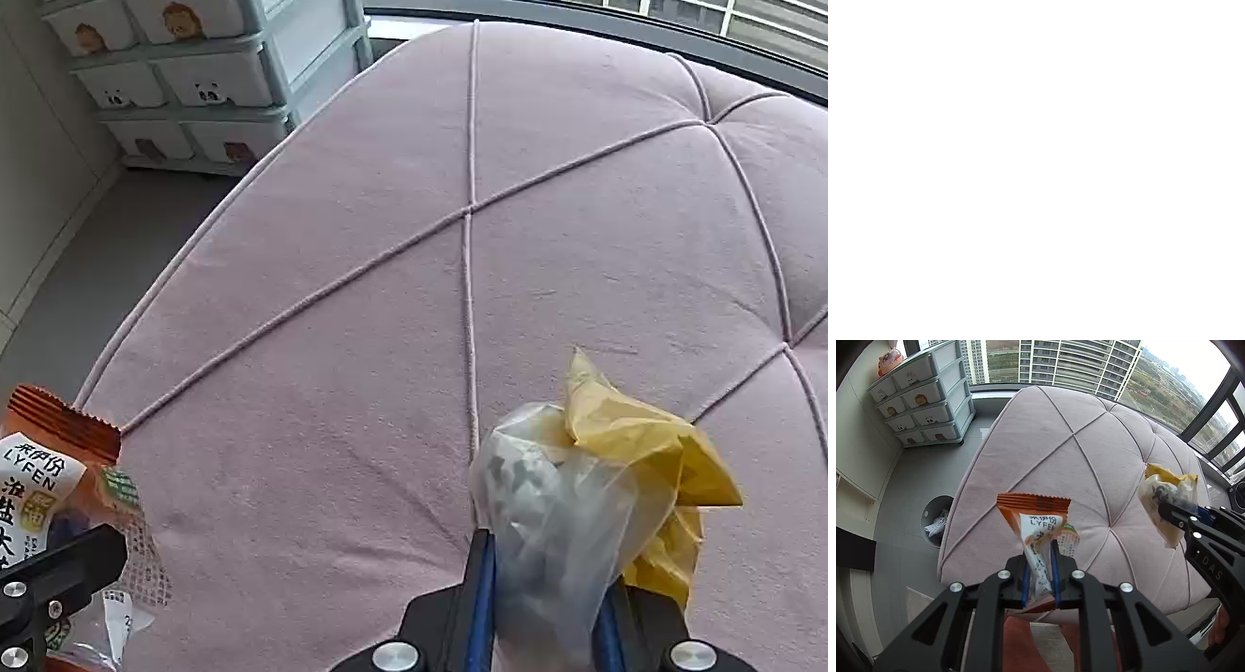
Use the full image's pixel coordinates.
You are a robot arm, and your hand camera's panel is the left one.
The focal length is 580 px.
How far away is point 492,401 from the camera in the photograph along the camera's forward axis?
0.784ft

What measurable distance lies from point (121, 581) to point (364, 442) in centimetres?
11.7

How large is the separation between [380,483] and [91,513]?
120mm

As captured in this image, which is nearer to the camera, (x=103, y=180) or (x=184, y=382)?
(x=184, y=382)

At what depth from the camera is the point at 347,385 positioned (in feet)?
0.836

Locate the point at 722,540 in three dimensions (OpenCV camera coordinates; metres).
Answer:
(0.117, 0.078, 0.189)

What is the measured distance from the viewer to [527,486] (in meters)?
0.108

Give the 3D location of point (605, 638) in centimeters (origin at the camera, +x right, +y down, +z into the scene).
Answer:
(2.9, 4.9, 8.0)

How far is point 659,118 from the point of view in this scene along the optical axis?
1.037 ft

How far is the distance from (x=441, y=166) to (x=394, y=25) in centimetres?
117.8

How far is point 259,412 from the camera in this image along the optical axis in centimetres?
25.7

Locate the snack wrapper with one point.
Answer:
(36, 495)

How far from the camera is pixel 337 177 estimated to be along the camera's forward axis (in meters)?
0.328

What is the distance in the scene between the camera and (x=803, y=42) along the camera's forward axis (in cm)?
104.7

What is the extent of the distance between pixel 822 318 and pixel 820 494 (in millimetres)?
94

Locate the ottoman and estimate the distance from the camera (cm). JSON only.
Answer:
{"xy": [823, 289], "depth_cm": 23.8}

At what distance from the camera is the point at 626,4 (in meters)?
1.172

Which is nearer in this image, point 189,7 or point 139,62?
point 189,7

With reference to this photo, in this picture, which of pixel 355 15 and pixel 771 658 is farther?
pixel 355 15
